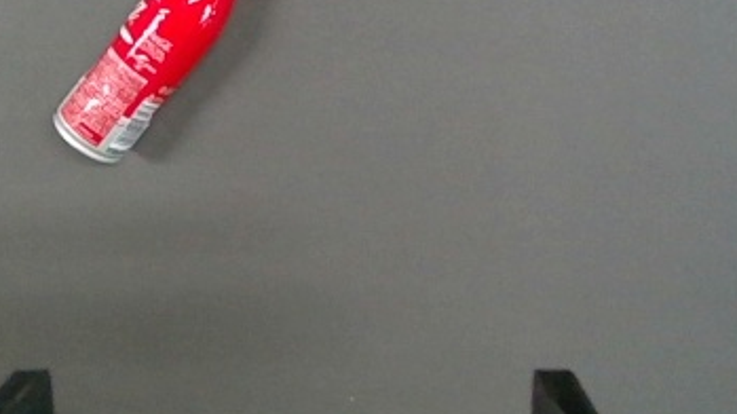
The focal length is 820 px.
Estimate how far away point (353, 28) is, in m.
0.543
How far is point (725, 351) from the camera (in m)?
0.564
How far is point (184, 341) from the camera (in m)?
0.580
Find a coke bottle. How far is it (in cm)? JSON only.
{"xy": [163, 36], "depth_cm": 50.1}
